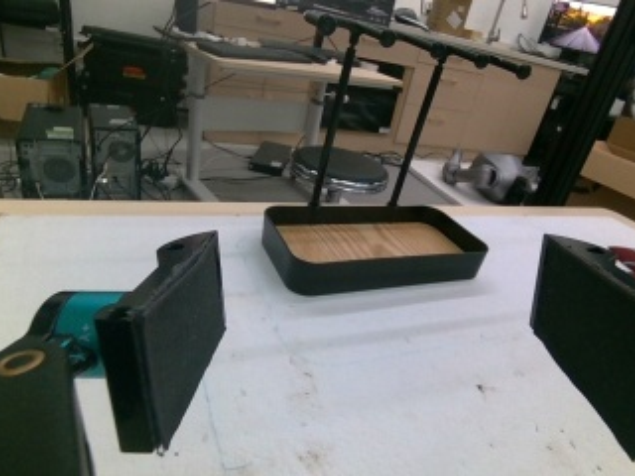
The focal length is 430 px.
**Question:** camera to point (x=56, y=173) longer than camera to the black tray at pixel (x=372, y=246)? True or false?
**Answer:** True.

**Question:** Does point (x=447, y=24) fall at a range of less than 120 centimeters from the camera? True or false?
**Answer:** False.

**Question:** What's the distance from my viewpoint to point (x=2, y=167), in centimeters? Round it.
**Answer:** 186

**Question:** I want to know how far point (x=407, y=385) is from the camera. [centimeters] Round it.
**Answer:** 27

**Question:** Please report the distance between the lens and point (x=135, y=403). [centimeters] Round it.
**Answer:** 7

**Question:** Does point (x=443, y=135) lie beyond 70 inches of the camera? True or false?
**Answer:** True.

